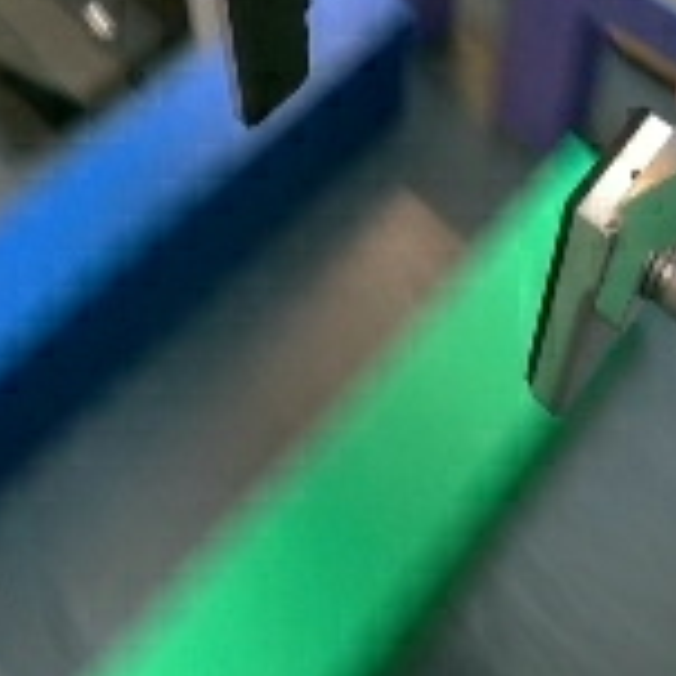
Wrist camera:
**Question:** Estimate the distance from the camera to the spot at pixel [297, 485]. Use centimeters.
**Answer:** About 17.2cm

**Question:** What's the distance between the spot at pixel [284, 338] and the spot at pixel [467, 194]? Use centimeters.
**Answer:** About 8.3cm

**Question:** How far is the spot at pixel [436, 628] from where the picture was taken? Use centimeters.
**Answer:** About 19.1cm

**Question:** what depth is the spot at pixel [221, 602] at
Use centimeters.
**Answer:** About 16.0cm

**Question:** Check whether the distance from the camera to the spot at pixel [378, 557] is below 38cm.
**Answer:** Yep

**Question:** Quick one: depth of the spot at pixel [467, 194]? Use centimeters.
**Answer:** About 26.3cm

